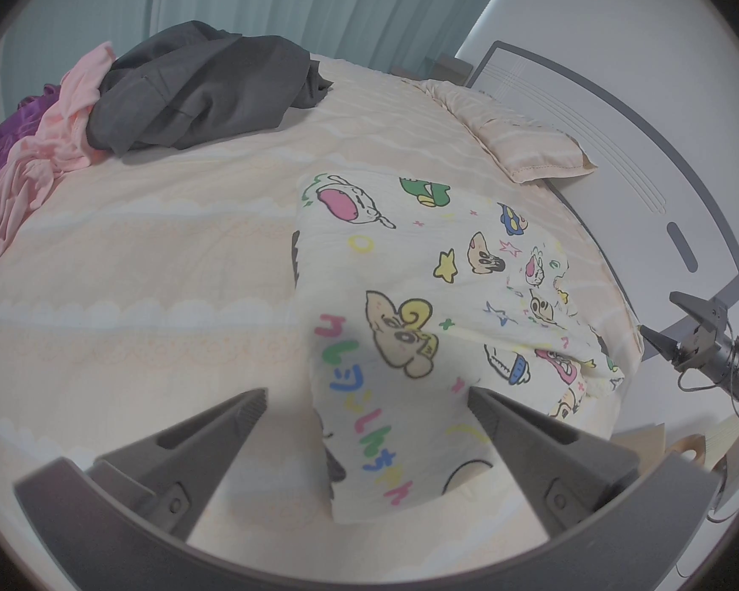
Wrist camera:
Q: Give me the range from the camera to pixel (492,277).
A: 0.151 m.
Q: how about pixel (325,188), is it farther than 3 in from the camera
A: Yes.
